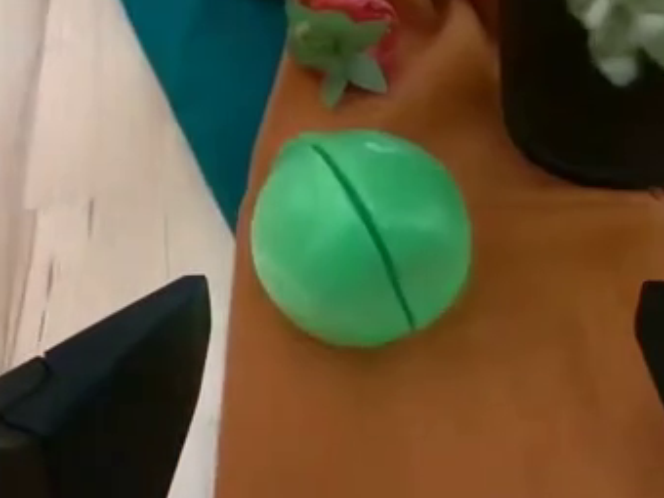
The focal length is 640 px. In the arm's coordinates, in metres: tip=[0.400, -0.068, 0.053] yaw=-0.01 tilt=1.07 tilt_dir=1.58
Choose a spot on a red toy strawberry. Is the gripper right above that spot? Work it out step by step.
Red toy strawberry: at (342, 28)
Where the gripper would land: (405, 419)
Error right in the image: about -0.016 m
Error up in the image: about 0.111 m
Image right, in the arm's axes = (cos(yaw), sin(yaw)) = (cos(-0.01), sin(-0.01)) = (1.000, -0.010)
Image up, in the arm's axes = (-sin(yaw), cos(yaw)) = (0.010, 1.000)
Move = error right * image right + error up * image up = -0.016 * (1.000, -0.010) + 0.111 * (0.010, 1.000) = (-0.015, 0.111) m
New position = tip + move = (0.400, -0.068) + (-0.015, 0.111) = (0.385, 0.043) m
Length of the move = sqrt((-0.015)^2 + 0.111^2) = 0.112 m
Lined up (within 0.02 m)? 0.112 >= 0.02, so no
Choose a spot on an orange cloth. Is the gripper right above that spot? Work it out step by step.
Orange cloth: at (481, 434)
Where the gripper would land: (405, 419)
Error right in the image: about 0.017 m
Error up in the image: about -0.004 m
Image right, in the arm's axes = (cos(yaw), sin(yaw)) = (cos(-0.01), sin(-0.01)) = (1.000, -0.010)
Image up, in the arm's axes = (-sin(yaw), cos(yaw)) = (0.010, 1.000)
Move = error right * image right + error up * image up = 0.017 * (1.000, -0.010) + (-0.004) * (0.010, 1.000) = (0.017, -0.004) m
New position = tip + move = (0.400, -0.068) + (0.017, -0.004) = (0.417, -0.072) m
Length of the move = sqrt(0.017^2 + (-0.004)^2) = 0.017 m
Lined up (within 0.02 m)? 0.017 < 0.02, so yes
